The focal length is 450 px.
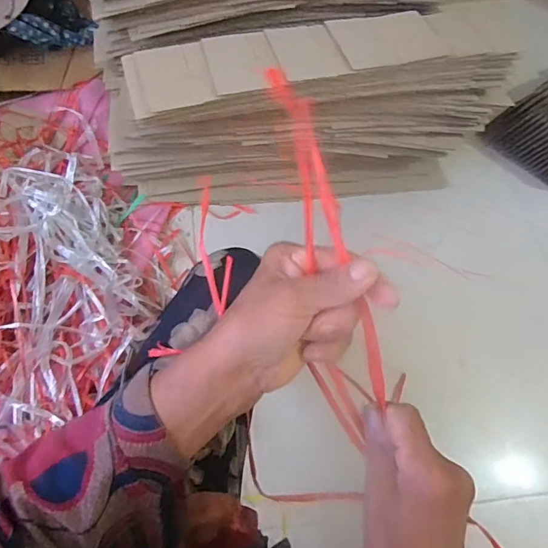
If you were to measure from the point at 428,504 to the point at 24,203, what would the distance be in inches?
31.27

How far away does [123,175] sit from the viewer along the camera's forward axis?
90.1 centimetres

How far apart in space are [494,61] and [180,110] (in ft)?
1.903

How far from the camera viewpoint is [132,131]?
82.9cm

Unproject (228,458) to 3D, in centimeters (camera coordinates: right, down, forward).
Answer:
(-4.6, 17.2, 44.8)

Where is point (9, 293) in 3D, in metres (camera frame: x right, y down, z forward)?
(-0.459, 0.032, 0.746)

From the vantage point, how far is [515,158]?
113.2cm

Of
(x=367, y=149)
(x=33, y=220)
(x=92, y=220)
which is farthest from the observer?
(x=367, y=149)

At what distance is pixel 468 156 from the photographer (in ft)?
3.675

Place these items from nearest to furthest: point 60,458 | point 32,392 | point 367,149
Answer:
point 60,458 → point 32,392 → point 367,149

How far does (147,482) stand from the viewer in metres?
0.306

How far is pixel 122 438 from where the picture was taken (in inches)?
11.39

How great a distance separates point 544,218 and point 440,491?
1084 mm

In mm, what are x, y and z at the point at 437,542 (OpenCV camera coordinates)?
(89, 149, 286)

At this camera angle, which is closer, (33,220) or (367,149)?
(33,220)

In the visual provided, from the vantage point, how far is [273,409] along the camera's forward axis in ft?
2.760

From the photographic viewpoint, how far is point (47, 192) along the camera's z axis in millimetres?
812

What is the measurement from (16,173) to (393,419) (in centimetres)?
83.6

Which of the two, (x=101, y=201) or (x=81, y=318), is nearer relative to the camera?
(x=81, y=318)

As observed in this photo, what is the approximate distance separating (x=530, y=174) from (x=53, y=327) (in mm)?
1114

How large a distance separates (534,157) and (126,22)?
97.4cm

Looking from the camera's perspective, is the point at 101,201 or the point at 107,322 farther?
the point at 101,201

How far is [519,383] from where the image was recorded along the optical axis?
1.058 metres
